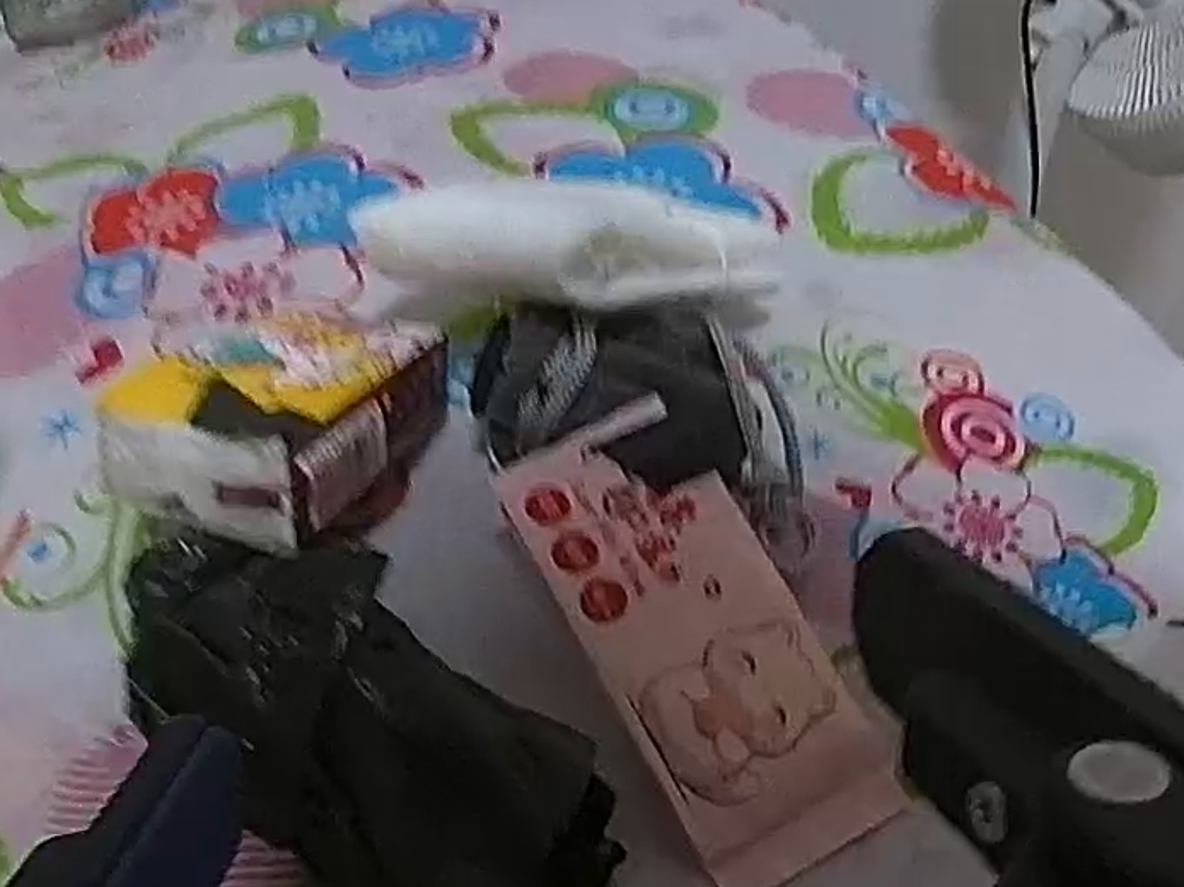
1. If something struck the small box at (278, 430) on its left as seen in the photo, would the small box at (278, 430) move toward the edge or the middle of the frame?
the middle
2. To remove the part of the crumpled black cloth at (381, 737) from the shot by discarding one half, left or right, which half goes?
left
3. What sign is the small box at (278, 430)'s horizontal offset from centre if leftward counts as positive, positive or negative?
positive
